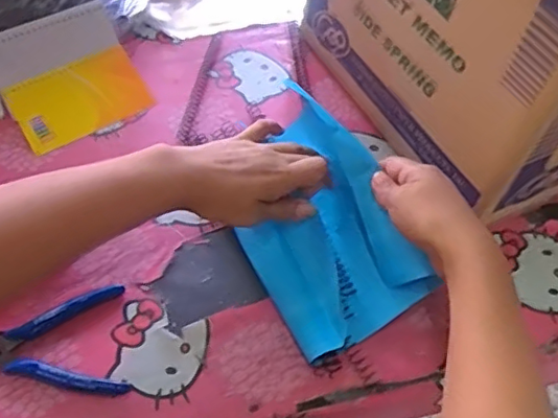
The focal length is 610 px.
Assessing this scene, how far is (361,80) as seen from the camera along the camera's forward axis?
0.614m

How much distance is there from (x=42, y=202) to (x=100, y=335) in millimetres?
140

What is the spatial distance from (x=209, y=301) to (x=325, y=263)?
9.8cm

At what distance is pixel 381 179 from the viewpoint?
1.625 ft

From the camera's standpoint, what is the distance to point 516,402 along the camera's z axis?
14.16 inches

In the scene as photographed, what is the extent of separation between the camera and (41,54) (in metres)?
0.601

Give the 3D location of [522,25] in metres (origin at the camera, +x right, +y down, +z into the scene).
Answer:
(0.159, -0.120, 0.414)

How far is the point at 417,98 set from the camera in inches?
21.34

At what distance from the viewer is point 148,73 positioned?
63.2 centimetres

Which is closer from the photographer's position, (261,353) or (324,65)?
(261,353)

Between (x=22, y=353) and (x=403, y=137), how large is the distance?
0.378 metres

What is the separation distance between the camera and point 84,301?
1.563ft

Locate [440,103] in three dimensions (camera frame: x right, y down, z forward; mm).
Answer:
(132, -87, 517)

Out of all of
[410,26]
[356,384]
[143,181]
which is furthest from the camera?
[410,26]

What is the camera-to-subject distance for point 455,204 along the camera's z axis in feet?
1.388

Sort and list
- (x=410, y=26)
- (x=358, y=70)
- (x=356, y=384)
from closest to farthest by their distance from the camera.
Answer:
1. (x=356, y=384)
2. (x=410, y=26)
3. (x=358, y=70)

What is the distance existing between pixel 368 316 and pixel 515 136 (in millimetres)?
174

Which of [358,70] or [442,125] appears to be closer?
[442,125]

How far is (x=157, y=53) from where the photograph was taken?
2.146 feet

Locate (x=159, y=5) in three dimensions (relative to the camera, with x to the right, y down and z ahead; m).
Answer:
(-0.138, -0.235, 0.695)

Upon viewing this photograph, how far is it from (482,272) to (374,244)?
109mm

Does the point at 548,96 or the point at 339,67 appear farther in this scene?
the point at 339,67

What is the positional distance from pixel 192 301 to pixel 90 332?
0.084m
